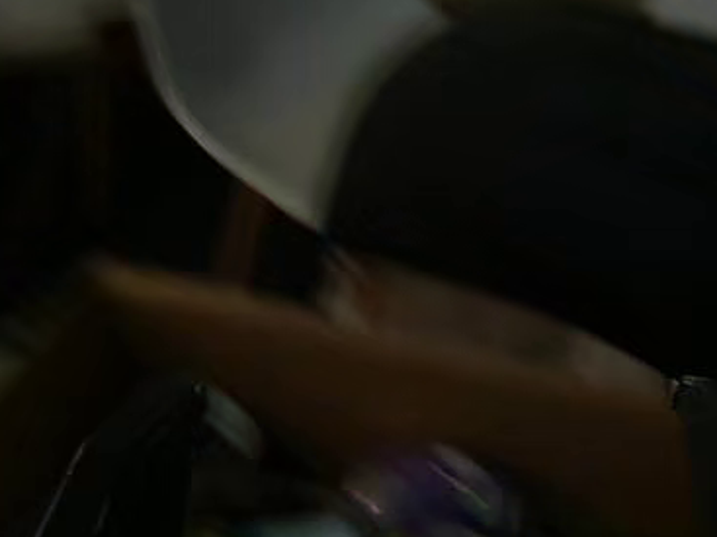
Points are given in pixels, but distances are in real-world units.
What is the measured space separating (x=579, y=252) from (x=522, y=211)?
1.53 inches

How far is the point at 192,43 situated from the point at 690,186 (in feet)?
2.177

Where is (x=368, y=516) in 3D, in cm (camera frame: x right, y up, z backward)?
(0.5, -14.1, -44.9)

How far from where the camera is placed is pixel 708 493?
0.318 ft

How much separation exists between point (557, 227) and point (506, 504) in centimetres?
15.3

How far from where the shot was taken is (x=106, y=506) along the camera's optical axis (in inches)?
3.07

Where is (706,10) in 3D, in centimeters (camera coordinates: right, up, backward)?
(19.1, 14.2, -43.7)

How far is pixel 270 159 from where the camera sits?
0.870 m

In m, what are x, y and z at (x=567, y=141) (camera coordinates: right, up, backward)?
(0.112, 0.069, -0.429)

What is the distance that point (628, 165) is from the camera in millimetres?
415

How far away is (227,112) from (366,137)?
18.54 inches

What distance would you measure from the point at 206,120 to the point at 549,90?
54.3cm

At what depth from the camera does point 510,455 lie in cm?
43.7

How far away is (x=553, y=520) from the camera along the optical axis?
0.435 meters

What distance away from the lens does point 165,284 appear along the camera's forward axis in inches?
18.70

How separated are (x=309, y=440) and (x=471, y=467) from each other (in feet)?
0.357

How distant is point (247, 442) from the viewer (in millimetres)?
488

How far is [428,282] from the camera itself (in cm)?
48.1
